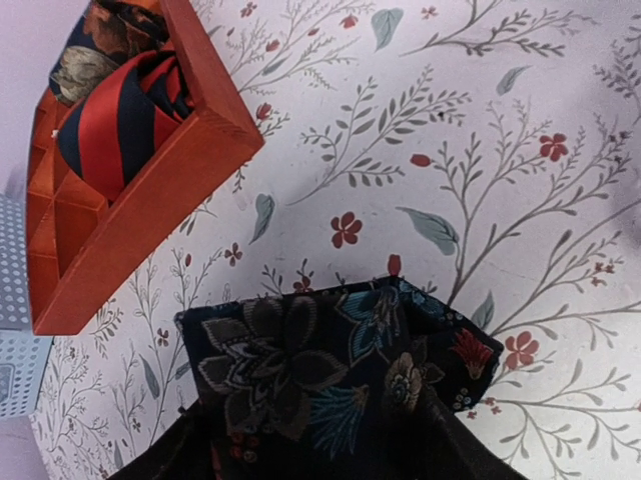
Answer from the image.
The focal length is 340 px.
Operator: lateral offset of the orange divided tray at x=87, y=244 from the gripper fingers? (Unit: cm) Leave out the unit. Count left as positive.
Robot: +14.7
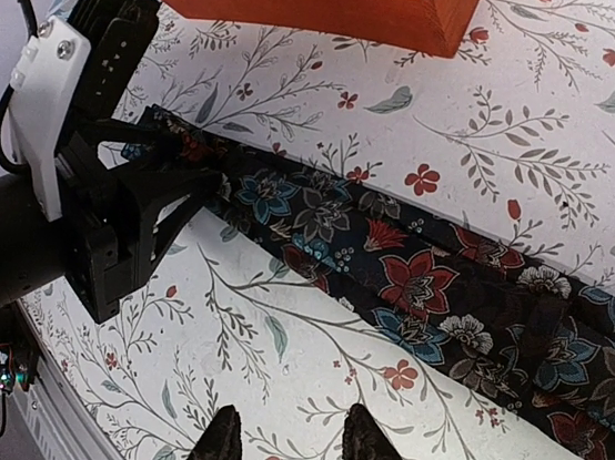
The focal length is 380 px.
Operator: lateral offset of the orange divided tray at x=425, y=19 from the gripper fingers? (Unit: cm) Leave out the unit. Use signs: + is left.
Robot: -6.8
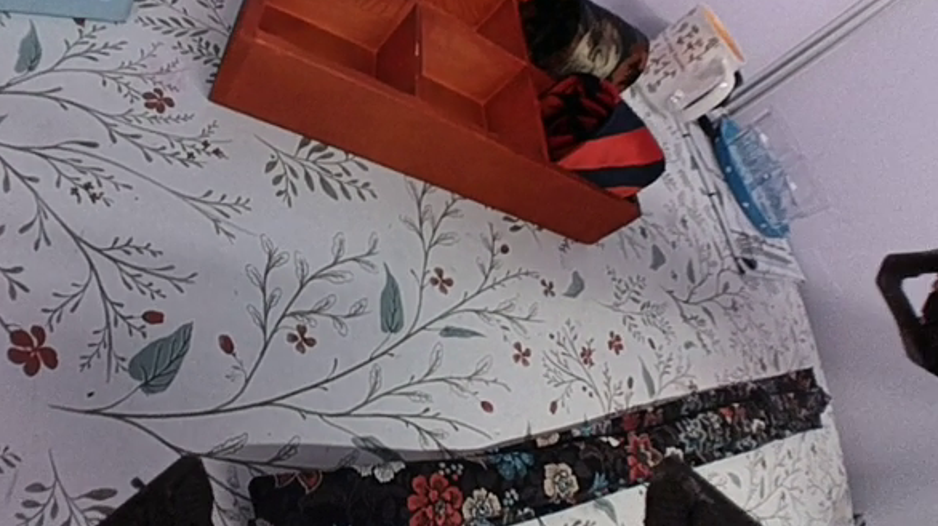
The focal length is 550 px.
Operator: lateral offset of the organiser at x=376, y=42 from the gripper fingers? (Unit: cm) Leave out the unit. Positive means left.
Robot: +3.2
